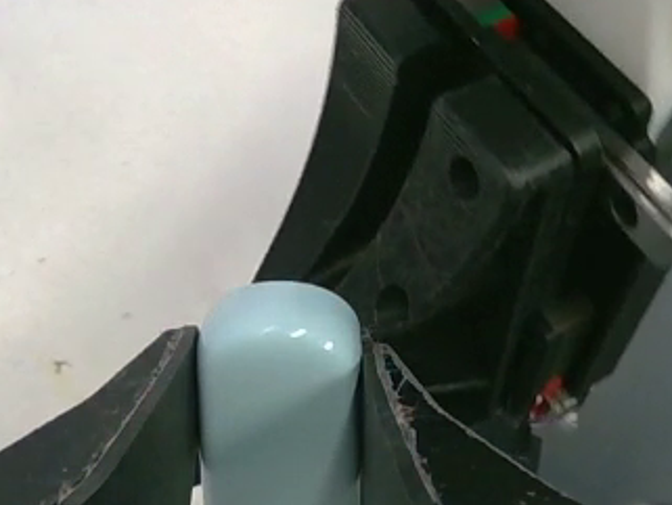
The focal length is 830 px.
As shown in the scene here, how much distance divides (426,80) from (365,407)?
5.9cm

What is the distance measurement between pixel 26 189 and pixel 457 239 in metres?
0.361

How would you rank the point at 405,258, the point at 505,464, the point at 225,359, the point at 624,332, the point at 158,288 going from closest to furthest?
the point at 505,464 < the point at 225,359 < the point at 405,258 < the point at 624,332 < the point at 158,288

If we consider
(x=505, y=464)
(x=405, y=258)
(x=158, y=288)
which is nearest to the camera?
(x=505, y=464)

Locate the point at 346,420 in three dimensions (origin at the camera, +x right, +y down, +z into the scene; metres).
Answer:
(0.002, 0.027, 0.133)

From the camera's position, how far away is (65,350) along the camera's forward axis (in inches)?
15.97

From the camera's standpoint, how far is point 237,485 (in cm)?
8.1

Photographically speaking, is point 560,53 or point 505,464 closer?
point 505,464

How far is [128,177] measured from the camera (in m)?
0.483

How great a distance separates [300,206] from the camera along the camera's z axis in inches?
6.91

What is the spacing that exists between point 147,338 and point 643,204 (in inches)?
13.40

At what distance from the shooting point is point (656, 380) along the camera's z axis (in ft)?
1.986

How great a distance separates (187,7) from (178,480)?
55.3 centimetres

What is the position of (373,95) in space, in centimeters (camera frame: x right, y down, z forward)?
(0.7, -2.9, 15.1)

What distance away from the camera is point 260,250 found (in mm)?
500

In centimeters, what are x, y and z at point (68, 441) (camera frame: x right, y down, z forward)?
(-3.1, 2.2, 9.5)

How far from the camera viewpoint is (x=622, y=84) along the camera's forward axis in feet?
0.440

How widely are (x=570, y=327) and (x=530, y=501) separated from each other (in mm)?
94

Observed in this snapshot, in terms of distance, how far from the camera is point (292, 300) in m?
0.137

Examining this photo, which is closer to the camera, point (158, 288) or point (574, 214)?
point (574, 214)

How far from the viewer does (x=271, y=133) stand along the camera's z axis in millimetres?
559

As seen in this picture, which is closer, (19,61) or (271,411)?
(271,411)
